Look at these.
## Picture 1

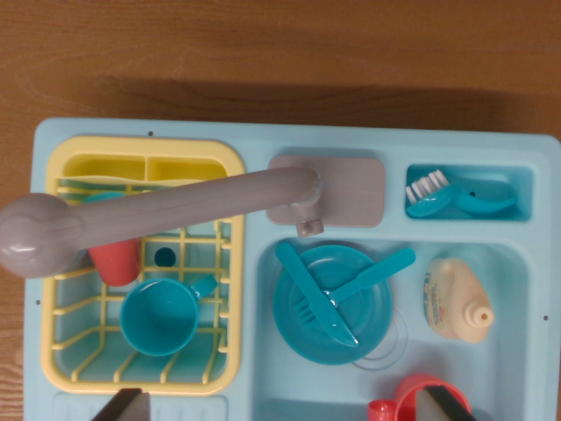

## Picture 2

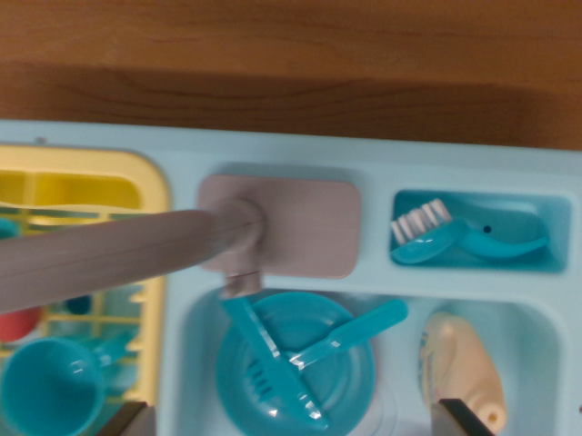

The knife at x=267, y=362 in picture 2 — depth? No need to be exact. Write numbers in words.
thirty-four centimetres

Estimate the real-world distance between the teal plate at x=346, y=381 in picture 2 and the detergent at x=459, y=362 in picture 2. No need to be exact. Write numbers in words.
nine centimetres

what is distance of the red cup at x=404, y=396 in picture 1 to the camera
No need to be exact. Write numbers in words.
forty-two centimetres

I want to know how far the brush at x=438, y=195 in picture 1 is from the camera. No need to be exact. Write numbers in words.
thirty-eight centimetres

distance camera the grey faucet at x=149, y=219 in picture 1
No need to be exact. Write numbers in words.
twenty-one centimetres

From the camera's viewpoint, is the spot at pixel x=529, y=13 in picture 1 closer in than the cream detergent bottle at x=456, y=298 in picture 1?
no

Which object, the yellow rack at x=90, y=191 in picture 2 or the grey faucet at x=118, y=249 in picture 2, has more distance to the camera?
the yellow rack

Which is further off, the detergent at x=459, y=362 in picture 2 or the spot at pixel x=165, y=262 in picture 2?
the detergent at x=459, y=362 in picture 2

